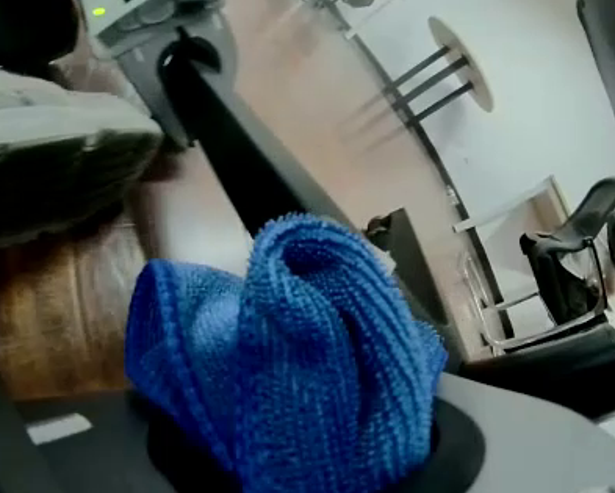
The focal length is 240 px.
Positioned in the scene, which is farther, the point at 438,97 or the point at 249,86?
the point at 438,97

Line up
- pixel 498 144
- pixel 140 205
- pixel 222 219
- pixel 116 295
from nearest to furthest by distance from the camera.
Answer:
1. pixel 116 295
2. pixel 140 205
3. pixel 222 219
4. pixel 498 144

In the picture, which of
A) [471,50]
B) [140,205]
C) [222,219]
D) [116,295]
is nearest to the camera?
[116,295]

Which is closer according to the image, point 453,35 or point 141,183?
point 141,183

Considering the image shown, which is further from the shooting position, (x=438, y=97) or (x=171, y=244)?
(x=438, y=97)

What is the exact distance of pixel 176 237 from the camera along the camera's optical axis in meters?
0.210

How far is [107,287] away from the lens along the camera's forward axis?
5.89 inches

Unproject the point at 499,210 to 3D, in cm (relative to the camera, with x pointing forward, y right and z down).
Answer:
(143.5, 143.1, -25.8)

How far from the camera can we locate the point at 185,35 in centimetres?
13.2

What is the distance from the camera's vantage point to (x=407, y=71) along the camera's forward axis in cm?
202.7

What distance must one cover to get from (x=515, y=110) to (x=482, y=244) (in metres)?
1.390

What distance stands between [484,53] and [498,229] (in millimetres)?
1806

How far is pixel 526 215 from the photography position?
5.564 feet

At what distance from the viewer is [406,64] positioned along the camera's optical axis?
2026 millimetres

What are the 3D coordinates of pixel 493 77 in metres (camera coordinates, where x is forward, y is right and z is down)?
(1.601, 1.820, -1.656)

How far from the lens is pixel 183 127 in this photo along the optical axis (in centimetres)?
16.7

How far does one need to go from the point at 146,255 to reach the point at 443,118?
274.5cm

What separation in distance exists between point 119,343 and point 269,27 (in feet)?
3.125

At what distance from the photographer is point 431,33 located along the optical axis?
1619 mm

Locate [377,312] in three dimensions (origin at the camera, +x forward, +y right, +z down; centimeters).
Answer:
(6.0, 1.9, 1.8)

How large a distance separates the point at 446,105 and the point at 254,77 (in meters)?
2.434

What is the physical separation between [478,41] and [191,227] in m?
3.062

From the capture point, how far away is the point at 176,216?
21.7 cm
